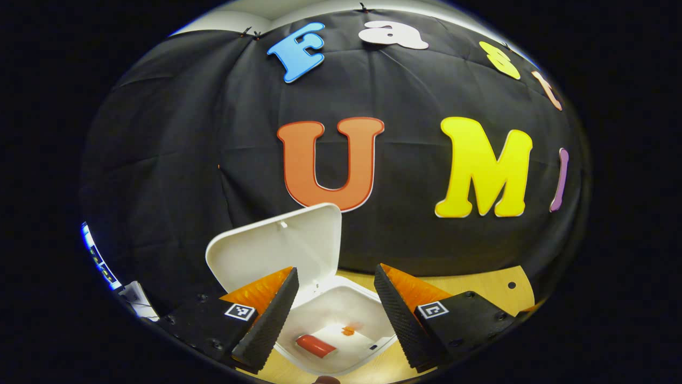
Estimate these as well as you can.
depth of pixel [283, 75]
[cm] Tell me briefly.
Along the camera's viewing axis, pixel [283, 75] is 41.8 cm out.
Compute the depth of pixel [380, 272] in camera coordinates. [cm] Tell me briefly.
Pixel [380, 272] appears at a camera distance of 11.9 cm.
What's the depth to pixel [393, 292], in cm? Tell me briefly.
The picture puts pixel [393, 292] at a depth of 8.8 cm.
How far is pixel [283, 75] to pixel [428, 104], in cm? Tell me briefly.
distance from pixel [283, 75] to pixel [428, 104] is roughly 45.1 cm
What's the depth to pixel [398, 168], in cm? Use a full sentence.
Seen from the camera, pixel [398, 168] lies at a depth of 38.8 cm.
